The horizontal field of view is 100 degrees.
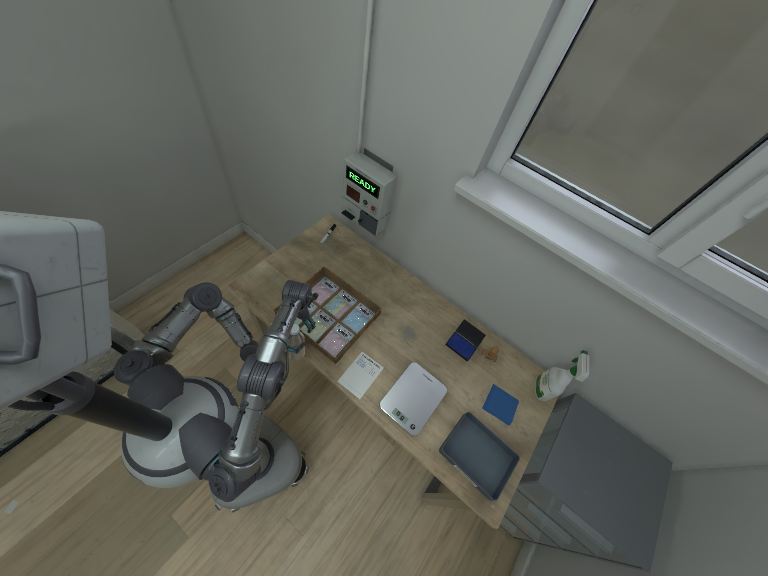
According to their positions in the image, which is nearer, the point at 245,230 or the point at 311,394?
the point at 311,394

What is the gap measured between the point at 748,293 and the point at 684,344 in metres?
0.19

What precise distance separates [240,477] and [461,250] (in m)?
0.97

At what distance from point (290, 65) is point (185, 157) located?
1.05 m

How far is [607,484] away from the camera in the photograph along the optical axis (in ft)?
3.66

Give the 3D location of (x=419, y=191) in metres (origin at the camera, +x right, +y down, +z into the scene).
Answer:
(0.129, -0.351, 1.172)

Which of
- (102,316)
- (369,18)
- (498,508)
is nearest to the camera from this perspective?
(102,316)

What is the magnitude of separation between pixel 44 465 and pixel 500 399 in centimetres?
224.4

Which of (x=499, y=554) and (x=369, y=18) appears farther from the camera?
(x=499, y=554)

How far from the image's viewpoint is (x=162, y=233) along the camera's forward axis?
2032 mm

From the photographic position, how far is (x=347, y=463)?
5.951ft

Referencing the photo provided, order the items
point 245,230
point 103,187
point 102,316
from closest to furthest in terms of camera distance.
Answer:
point 102,316 → point 103,187 → point 245,230

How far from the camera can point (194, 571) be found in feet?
4.91

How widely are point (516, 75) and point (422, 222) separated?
583 mm

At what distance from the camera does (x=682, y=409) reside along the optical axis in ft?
3.42

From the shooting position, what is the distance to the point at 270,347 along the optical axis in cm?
70.5

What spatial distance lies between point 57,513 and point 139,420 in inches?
65.47

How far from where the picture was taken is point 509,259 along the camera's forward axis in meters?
1.11

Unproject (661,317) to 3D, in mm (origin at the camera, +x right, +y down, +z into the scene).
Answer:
(720, 77, 836)

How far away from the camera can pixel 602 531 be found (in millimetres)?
1039

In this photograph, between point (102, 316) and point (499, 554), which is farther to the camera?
point (499, 554)

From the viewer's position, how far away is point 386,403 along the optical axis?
1.14 m

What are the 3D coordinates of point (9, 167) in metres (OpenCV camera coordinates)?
(-1.519, -0.489, 1.307)
